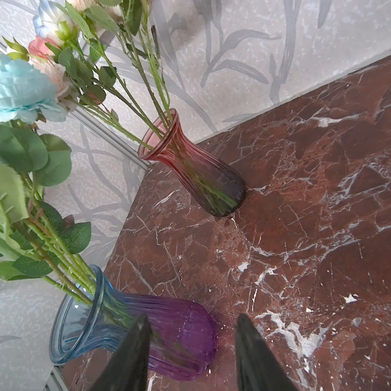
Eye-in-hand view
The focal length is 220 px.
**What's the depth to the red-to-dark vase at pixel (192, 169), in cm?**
40.5 centimeters

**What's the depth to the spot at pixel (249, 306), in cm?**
34.8 centimeters

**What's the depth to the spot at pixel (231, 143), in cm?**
59.8 centimeters

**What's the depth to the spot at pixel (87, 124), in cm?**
83.0 centimeters

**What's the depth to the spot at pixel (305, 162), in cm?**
40.9 centimeters

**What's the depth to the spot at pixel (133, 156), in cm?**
93.3 centimeters

